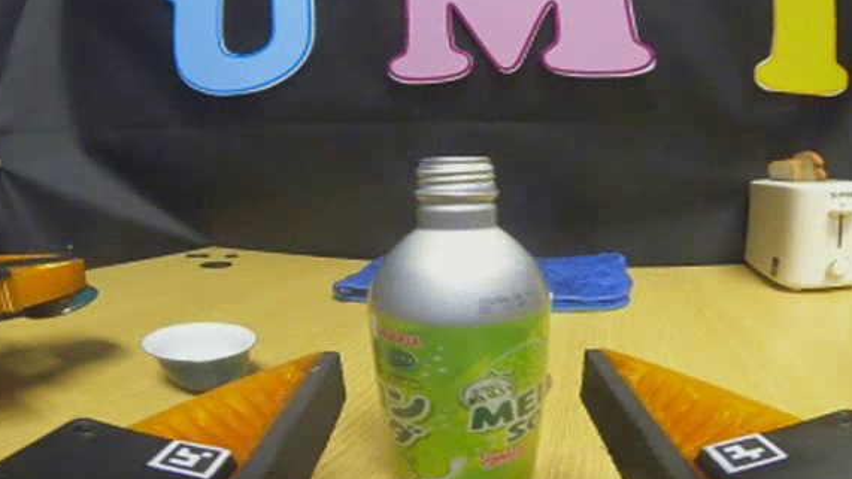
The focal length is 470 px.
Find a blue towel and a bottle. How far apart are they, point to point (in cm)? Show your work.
Blue towel: pixel (591, 282), depth ≈ 50.5 cm
Bottle: pixel (458, 290), depth ≈ 13.4 cm
Difference across the image ≈ 17.1 cm
Depth difference = 50.5 - 13.4 = 37.1 cm
Distance = √(difference across the image² + depth difference²) = √(17.1² + 37.1²) = 40.9 cm
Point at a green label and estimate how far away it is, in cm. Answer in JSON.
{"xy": [458, 372], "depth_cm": 13.5}
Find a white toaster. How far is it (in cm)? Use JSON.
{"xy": [809, 215], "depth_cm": 39.6}
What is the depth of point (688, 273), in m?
0.571
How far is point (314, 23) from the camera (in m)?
0.631
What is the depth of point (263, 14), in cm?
63.5
